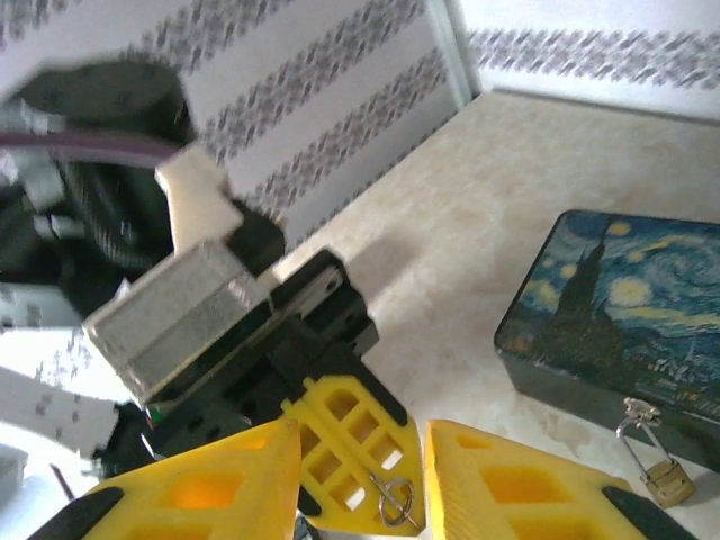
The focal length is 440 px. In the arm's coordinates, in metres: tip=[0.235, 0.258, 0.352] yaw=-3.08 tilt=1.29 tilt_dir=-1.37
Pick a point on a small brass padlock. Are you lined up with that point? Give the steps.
Small brass padlock: at (666, 482)
Spot straight below the gripper: below the image
Error right in the image ≈ 0.092 m
Error up in the image ≈ 0.078 m
Image right, in the arm's axes = (cos(yaw), sin(yaw)) = (cos(-3.08), sin(-3.08)) = (-0.998, -0.062)
Image up, in the arm's axes = (-sin(yaw), cos(yaw)) = (0.062, -0.998)
Move = error right × image right + error up × image up = 0.092 × (-0.998, -0.062) + 0.078 × (0.062, -0.998) = (-0.087, -0.084) m
New position = tip + move = (0.235, 0.258) + (-0.087, -0.084) = (0.148, 0.174) m
Length of the move = √((-0.087)² + (-0.084)²) = 0.121 m
Lined up (within 0.02 m)? 0.121 ≥ 0.02, so no
